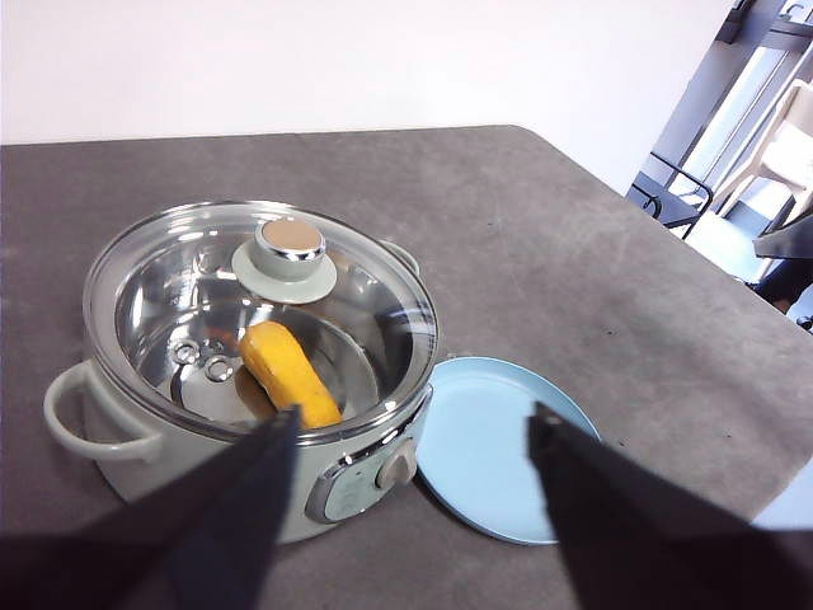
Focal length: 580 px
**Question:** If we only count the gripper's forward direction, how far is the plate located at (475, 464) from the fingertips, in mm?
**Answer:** Estimated 312 mm.

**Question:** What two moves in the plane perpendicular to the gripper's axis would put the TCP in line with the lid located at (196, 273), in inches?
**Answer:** It's 6.8 in left and 2.5 in down.

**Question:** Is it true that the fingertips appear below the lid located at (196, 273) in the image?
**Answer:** Yes.

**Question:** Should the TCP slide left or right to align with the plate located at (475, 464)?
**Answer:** Right!

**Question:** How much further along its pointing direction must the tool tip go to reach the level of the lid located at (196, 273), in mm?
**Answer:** Close to 318 mm.

